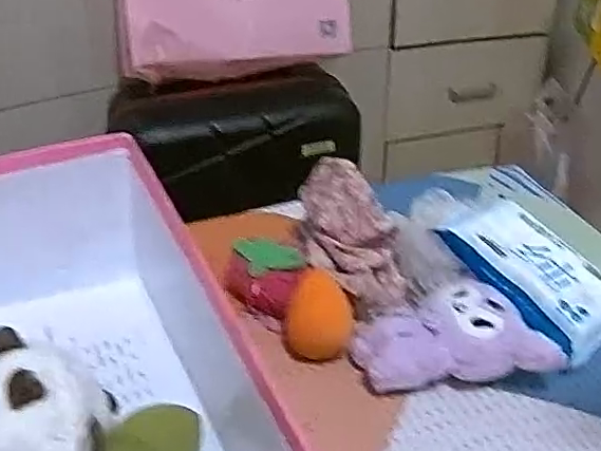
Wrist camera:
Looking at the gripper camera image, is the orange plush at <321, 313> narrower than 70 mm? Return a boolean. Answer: True
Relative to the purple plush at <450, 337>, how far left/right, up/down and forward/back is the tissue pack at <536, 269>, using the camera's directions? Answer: Right: 61 mm, up: 42 mm, forward: 40 mm.
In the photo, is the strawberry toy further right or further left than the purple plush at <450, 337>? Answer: Left.
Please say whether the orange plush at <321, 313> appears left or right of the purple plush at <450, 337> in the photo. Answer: Left.
